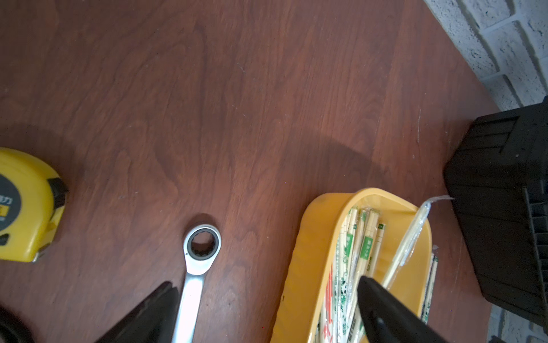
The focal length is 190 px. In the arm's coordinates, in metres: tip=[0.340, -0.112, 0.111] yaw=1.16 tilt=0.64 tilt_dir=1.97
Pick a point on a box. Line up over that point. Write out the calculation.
Box: at (310, 252)
Where the gripper would land: (224, 229)
Offset right in the picture ≈ 0.069 m
Offset up in the picture ≈ -0.019 m
Picture right, in the arm's axes = (cos(yaw), sin(yaw)) = (cos(1.16), sin(1.16)) = (0.399, 0.917)
Picture up, in the arm's axes = (-sin(yaw), cos(yaw)) = (-0.917, 0.399)
Move = offset right × picture right + offset up × picture up = 0.069 × (0.399, 0.917) + (-0.019) × (-0.917, 0.399) = (0.045, 0.056) m
New position = tip + move = (0.340, -0.112) + (0.045, 0.056) = (0.385, -0.056) m
Distance to move = √(0.045² + 0.056²) = 0.072 m
Lined up to begin with (within 0.02 m)? 0.072 ≥ 0.02, so no
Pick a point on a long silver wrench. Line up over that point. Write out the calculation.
Long silver wrench: at (196, 266)
Where the gripper would land: (224, 229)
Offset right in the picture ≈ -0.027 m
Offset up in the picture ≈ -0.024 m
Picture right, in the arm's axes = (cos(yaw), sin(yaw)) = (cos(1.16), sin(1.16)) = (0.399, 0.917)
Picture up, in the arm's axes = (-sin(yaw), cos(yaw)) = (-0.917, 0.399)
Move = offset right × picture right + offset up × picture up = -0.027 × (0.399, 0.917) + (-0.024) × (-0.917, 0.399) = (0.011, -0.034) m
New position = tip + move = (0.340, -0.112) + (0.011, -0.034) = (0.351, -0.146) m
Distance to move = √(0.011² + (-0.034)²) = 0.036 m
Lined up to begin with (within 0.02 m)? 0.036 ≥ 0.02, so no
